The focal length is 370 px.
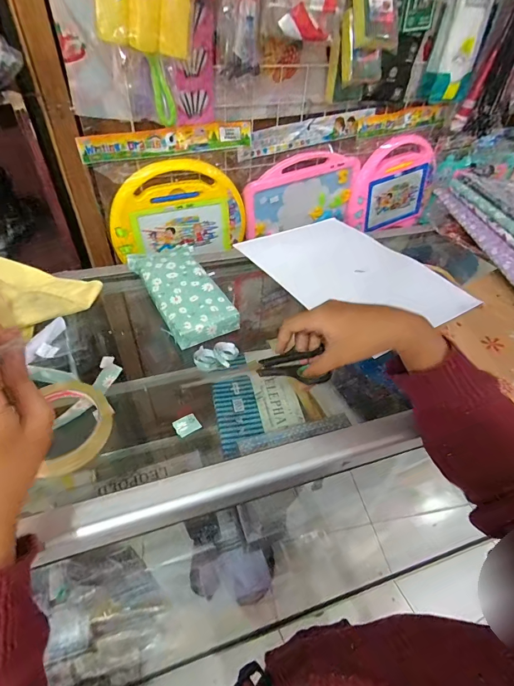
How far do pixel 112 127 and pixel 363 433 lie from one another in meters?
0.632

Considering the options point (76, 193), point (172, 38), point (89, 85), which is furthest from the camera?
point (76, 193)

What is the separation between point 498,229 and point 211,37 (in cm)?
56.6

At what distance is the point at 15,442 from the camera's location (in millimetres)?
231

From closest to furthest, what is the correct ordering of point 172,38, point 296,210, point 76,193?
1. point 172,38
2. point 76,193
3. point 296,210

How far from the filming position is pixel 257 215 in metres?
0.841

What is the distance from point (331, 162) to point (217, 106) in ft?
0.961

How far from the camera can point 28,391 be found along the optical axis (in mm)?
247

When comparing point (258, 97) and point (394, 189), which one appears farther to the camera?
point (394, 189)

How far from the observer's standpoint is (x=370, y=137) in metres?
0.835

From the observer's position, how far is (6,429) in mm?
226

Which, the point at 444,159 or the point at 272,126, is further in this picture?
the point at 444,159

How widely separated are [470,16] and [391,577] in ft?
4.722

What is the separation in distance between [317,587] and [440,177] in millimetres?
1308

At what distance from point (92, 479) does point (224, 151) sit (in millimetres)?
696

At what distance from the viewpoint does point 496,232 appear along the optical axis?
0.623 metres

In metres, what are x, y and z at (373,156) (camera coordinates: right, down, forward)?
(0.278, -0.446, 0.879)

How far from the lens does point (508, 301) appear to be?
550 mm

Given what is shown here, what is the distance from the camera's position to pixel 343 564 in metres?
1.213

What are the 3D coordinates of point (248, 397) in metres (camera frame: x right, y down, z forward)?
(-0.015, 0.099, 0.664)

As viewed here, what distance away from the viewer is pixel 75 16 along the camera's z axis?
517 mm

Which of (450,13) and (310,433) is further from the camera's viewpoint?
(450,13)

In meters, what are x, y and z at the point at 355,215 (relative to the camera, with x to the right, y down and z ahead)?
(0.254, -0.329, 0.952)
